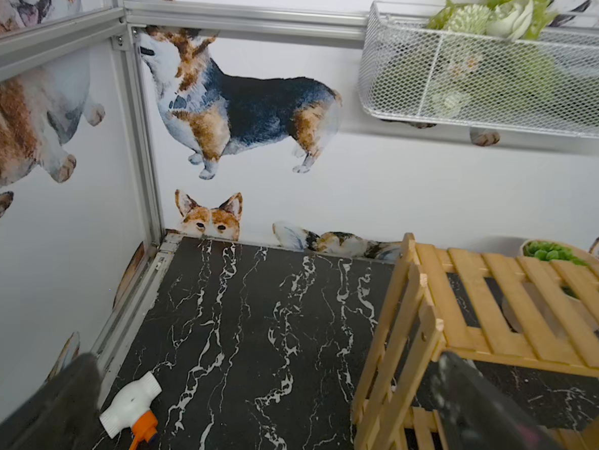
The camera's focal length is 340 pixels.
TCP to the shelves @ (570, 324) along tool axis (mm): 115
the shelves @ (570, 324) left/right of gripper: right
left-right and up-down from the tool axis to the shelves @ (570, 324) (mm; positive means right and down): [223, 114]
